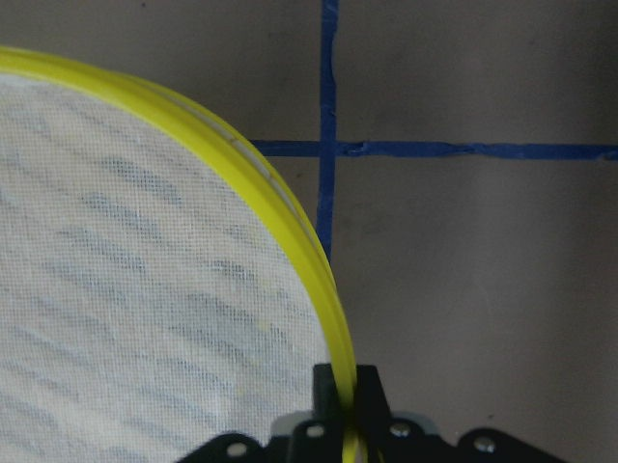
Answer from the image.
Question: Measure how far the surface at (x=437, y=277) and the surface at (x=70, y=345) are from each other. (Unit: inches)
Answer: 9 inches

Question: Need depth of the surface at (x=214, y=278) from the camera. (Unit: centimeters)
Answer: 16 centimeters

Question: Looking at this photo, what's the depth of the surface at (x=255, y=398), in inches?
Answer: 7 inches

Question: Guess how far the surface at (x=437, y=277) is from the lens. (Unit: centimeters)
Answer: 30 centimeters

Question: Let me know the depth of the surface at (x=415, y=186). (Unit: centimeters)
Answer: 29 centimeters

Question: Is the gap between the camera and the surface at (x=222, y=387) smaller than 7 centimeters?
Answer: No

